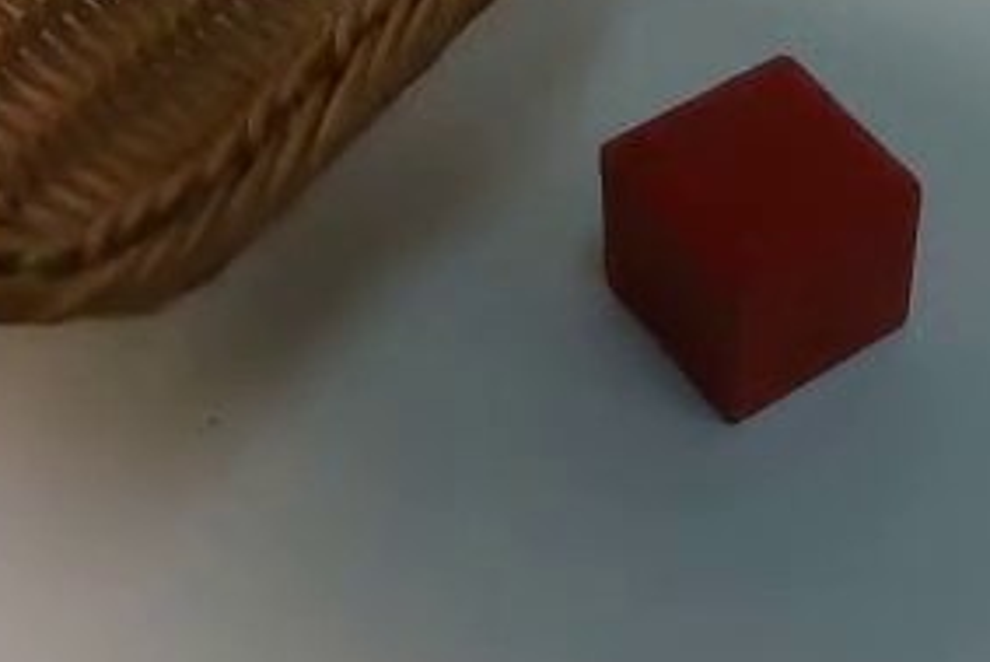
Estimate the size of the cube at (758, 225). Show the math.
True size ≈ 6.7 cm
Opposite edges: (686, 102), (839, 361)
Size in the image = √((839 − 686)² + (361 − 102)²) = 301 px
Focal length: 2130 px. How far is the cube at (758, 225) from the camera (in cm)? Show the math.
Distance = focal length × true size ÷ size in the image = 2130 × 6.7 ÷ 301 = 47.4 cm
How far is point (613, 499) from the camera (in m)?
0.46
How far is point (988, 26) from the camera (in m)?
0.55
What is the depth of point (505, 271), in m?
0.50
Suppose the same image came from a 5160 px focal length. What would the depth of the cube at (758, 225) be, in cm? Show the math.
Distance = focal length × true size ÷ size in the image = 5160 × 6.7 ÷ 301 = 114.9 cm
